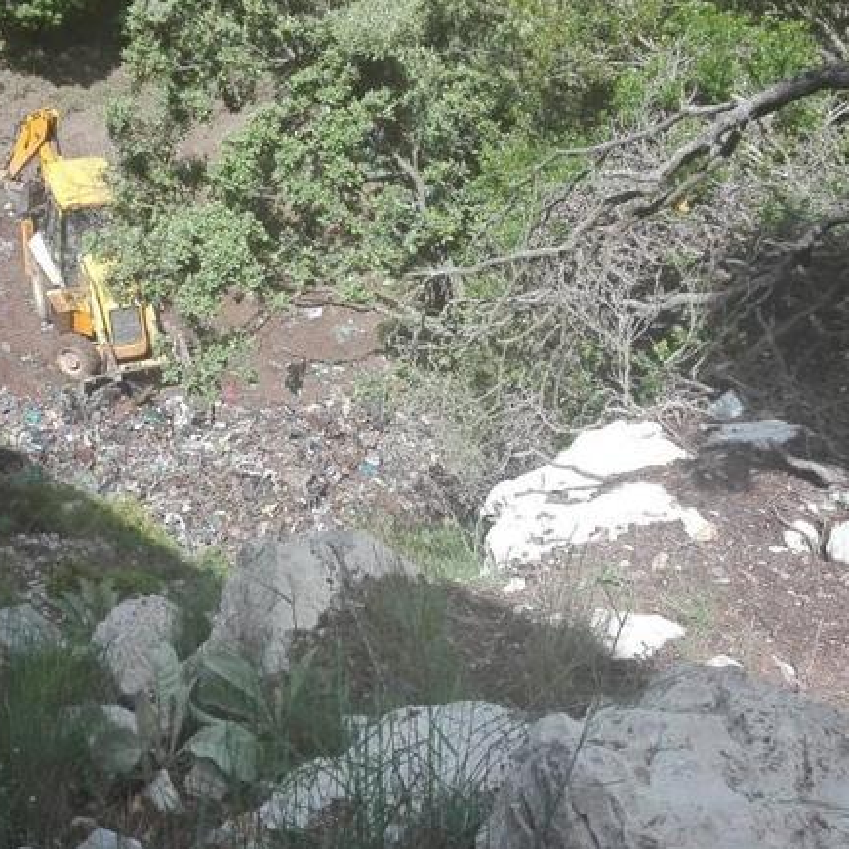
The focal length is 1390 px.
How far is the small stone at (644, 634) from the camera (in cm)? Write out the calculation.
Opposite edges: (591, 625), (686, 633)
Physical span ≈ 32.6 cm
Apparent span = √((686 − 591)² + (633 − 625)²) = 95 px
Distance from the camera = focal length × physical span ÷ apparent span = 1390 × 32.6 ÷ 95 = 477.0 cm
